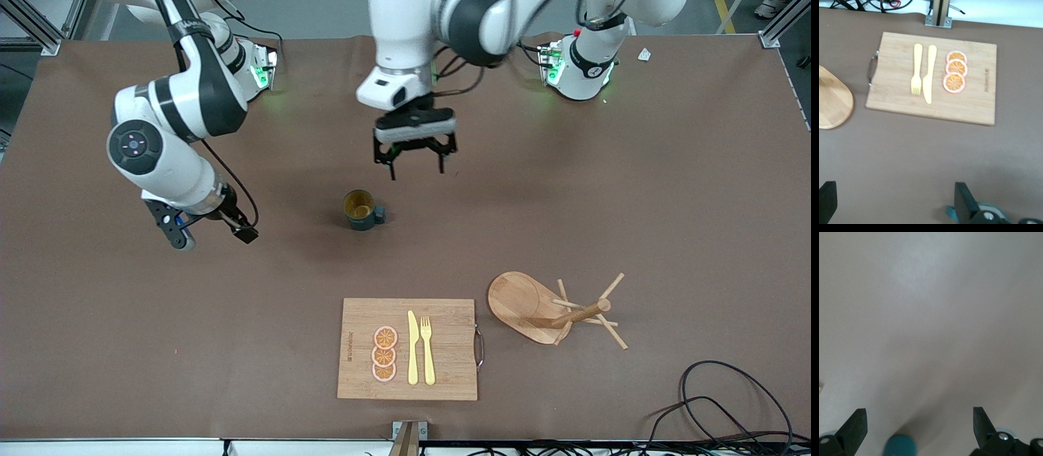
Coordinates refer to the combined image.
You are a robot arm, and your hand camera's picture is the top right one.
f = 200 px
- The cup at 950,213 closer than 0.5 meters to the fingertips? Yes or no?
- Yes
